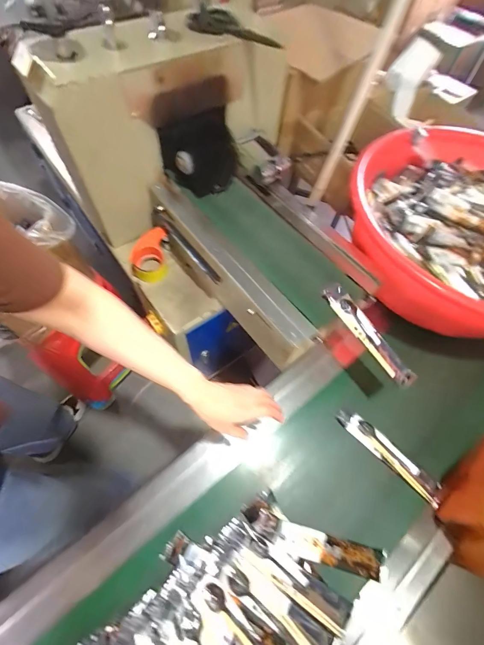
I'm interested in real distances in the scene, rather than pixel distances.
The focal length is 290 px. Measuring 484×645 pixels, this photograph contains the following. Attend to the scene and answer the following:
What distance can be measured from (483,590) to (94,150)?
1.15 meters

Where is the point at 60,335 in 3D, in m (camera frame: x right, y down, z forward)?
(-0.527, 0.037, 0.855)

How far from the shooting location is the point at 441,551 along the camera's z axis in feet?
1.81

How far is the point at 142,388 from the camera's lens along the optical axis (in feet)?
4.26

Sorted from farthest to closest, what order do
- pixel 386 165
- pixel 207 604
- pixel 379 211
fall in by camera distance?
pixel 386 165
pixel 379 211
pixel 207 604

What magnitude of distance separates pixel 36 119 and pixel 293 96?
3.205ft

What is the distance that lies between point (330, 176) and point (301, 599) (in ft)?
3.34

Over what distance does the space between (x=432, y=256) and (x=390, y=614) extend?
742 mm

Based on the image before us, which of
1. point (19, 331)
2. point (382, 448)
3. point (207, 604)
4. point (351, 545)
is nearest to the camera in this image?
point (207, 604)

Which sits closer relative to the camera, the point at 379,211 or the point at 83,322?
the point at 83,322

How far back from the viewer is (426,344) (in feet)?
2.74

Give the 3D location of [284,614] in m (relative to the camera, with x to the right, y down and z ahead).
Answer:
(0.070, 0.480, 0.483)

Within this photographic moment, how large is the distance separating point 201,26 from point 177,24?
2.10 inches

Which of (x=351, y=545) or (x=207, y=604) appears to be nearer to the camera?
(x=207, y=604)

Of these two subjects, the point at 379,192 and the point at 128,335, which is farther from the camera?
the point at 379,192

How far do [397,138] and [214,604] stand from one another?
1120 millimetres

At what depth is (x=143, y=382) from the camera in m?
1.30

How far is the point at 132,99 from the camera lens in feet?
1.88

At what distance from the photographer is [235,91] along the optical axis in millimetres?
762

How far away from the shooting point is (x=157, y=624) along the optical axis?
0.46 meters

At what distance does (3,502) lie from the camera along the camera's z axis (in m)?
0.51

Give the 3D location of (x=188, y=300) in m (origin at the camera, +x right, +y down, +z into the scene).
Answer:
(-0.143, -0.058, 0.785)

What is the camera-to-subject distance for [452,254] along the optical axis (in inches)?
28.85
